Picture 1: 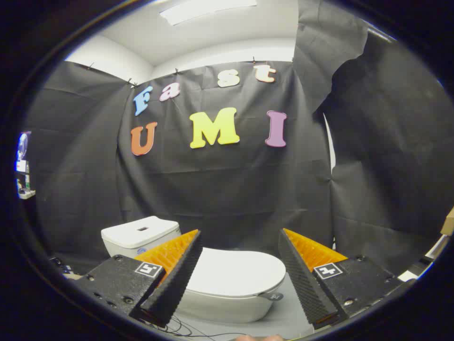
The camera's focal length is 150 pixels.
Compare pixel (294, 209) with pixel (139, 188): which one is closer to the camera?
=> pixel (294, 209)
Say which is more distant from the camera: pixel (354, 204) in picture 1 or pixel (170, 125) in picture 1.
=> pixel (170, 125) in picture 1
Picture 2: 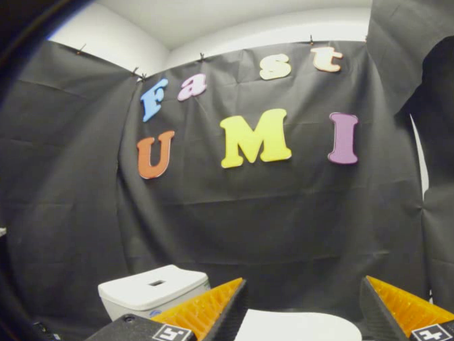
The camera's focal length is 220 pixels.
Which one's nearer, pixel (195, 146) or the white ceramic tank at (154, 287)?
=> white ceramic tank at (154, 287)
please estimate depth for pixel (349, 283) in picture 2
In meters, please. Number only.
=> 0.817
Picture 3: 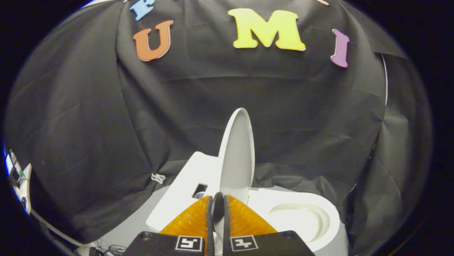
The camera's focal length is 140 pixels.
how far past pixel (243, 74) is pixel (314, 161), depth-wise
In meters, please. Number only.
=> 0.161
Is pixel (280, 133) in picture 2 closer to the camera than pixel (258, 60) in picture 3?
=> no
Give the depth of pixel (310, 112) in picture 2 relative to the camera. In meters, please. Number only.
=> 1.054
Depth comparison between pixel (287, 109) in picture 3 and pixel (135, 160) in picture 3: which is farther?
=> pixel (135, 160) in picture 3
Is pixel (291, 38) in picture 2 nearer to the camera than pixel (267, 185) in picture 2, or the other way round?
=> pixel (267, 185) in picture 2
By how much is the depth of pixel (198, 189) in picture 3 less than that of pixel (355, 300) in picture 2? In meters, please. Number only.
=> 0.380
